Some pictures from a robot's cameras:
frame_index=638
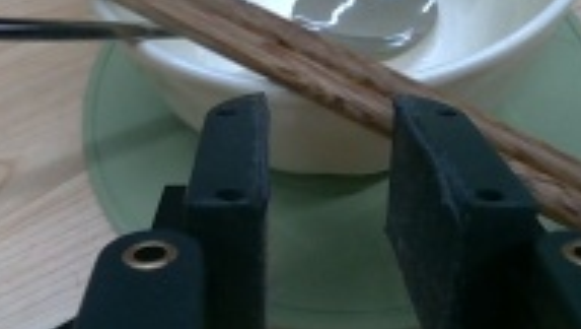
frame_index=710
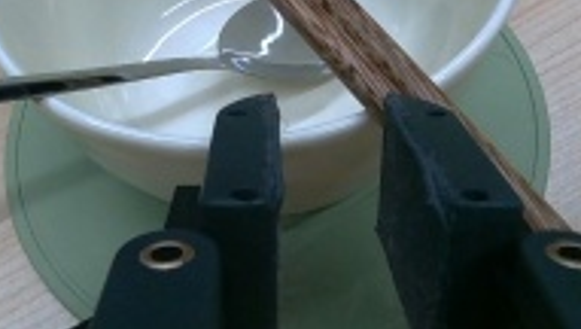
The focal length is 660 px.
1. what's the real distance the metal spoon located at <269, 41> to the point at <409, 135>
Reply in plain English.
About 13.4 cm, straight-line.
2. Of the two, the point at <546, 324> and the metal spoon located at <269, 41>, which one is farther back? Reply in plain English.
It would be the metal spoon located at <269, 41>.
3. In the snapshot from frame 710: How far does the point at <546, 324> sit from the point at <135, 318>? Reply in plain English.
Around 3.9 cm, point to point.
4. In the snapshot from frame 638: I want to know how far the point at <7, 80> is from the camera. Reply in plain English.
Somewhere near 25.0 cm.
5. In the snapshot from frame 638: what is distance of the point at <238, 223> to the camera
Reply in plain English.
Estimated at 7.8 cm.
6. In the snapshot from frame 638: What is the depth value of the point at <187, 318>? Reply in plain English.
I'd say 6.2 cm.
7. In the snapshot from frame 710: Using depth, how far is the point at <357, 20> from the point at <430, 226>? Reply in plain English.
Somewhere around 7.2 cm.
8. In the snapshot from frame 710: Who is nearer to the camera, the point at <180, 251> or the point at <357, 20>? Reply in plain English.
The point at <180, 251>.
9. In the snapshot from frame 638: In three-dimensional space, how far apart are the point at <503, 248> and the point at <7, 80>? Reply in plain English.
I get 22.4 cm.
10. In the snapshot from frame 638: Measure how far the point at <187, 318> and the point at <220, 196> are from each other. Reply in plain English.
They're about 2.1 cm apart.
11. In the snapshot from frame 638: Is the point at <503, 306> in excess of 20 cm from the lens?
no
